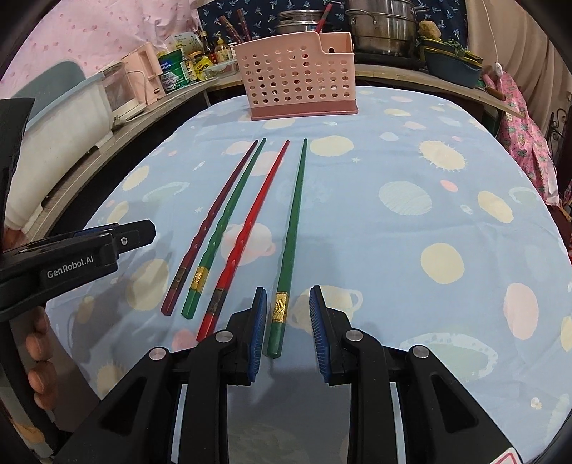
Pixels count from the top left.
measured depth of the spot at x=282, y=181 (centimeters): 21.3
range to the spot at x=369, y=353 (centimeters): 6.6
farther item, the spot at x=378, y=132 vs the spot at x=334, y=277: spot at x=378, y=132
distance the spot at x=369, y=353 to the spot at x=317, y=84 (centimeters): 35.5
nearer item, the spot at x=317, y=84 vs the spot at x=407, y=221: spot at x=407, y=221
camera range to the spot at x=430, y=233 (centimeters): 14.5
